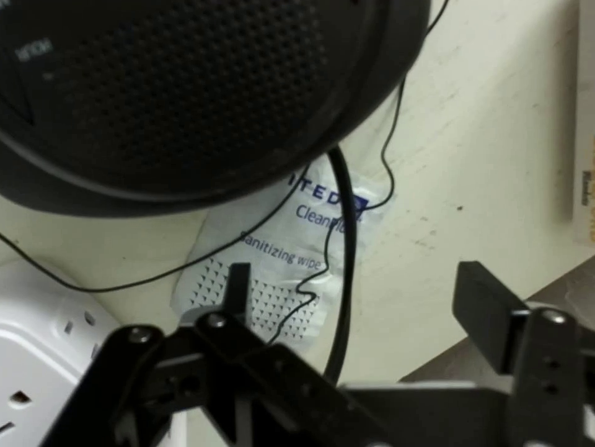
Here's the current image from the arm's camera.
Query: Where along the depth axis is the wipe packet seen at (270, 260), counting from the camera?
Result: Maybe 6.9 inches.
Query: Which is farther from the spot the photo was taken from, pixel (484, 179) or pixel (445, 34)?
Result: Pixel (484, 179).
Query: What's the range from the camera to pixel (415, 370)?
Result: Around 9.0 inches.
